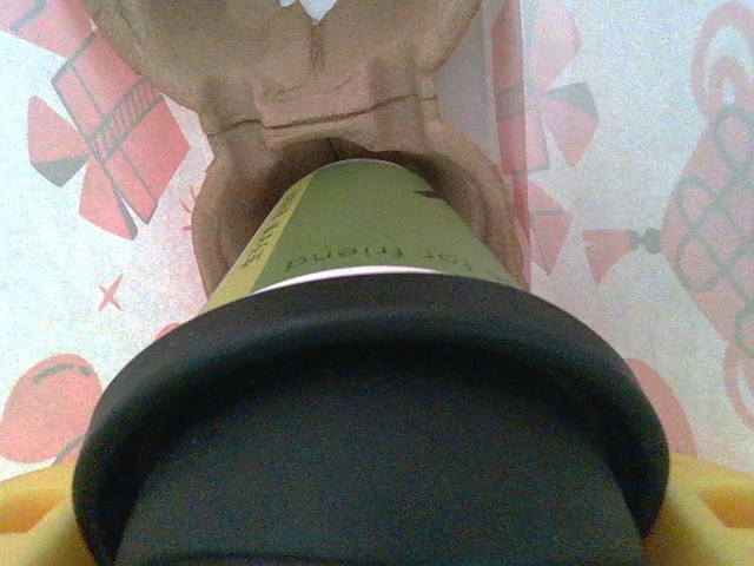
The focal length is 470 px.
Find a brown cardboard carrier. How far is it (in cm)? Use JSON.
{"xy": [342, 100], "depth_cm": 14.5}
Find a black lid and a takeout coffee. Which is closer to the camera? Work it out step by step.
Black lid: at (377, 425), depth ≈ 5.6 cm
Takeout coffee: at (369, 230), depth ≈ 8.4 cm
Depths: 5.6 < 8.4
Closer to the camera: black lid
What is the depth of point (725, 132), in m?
0.177
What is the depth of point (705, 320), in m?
0.212
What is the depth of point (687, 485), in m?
0.075
